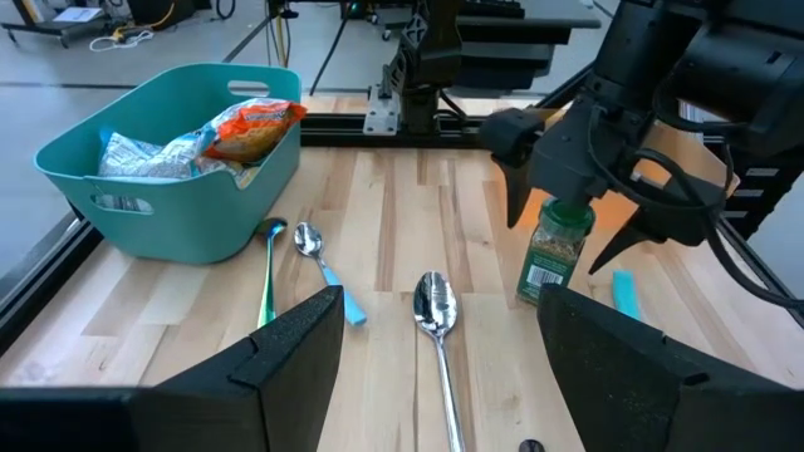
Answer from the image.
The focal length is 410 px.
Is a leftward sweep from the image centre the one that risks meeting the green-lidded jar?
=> no
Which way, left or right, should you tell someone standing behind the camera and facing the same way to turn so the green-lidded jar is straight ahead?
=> right
